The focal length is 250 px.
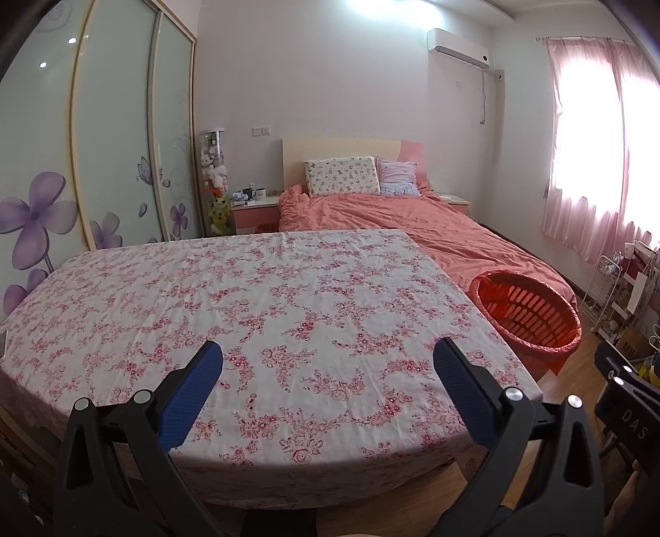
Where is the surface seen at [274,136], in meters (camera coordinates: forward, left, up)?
(2.178, 0.516, 1.284)

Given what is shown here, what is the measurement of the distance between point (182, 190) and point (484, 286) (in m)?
2.255

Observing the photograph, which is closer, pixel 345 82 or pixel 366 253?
pixel 366 253

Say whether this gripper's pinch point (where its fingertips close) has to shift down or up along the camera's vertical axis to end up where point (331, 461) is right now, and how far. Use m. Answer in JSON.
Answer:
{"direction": "down", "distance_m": 0.140}

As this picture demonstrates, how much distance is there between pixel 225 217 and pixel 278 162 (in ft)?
2.406

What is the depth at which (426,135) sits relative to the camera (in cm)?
239.9

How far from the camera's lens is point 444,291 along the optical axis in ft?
1.417

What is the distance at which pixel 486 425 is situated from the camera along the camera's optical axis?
6.1 centimetres

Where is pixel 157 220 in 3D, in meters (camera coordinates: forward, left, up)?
(1.483, 1.210, 0.348)

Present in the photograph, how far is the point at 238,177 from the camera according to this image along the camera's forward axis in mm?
2296

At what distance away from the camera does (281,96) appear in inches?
78.87

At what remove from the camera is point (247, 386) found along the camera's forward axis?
25.6 centimetres

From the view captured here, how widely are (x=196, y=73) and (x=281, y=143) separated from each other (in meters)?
1.220

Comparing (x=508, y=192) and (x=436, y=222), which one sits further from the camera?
(x=508, y=192)

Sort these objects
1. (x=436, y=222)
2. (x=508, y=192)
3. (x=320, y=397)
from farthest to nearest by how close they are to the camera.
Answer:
1. (x=508, y=192)
2. (x=436, y=222)
3. (x=320, y=397)

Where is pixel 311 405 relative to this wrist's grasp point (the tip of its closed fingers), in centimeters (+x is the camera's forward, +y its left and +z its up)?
(11.0, 1.8, -10.7)

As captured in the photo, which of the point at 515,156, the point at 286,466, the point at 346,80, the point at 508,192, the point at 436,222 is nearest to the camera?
the point at 286,466

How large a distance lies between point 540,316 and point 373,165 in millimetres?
2104

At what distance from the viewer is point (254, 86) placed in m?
1.904

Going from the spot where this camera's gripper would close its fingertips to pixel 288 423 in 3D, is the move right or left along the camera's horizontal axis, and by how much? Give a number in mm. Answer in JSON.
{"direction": "left", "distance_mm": 40}

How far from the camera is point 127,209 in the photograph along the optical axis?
110.3 centimetres

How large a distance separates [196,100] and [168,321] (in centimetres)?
251.8

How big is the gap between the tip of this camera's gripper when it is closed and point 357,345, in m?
0.204

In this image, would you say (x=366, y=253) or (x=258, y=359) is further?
(x=366, y=253)

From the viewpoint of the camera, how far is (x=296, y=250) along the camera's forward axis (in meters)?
0.585

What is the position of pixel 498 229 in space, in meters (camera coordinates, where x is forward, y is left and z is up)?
(2.723, -2.186, 0.517)

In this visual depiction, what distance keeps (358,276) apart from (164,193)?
1.745 meters
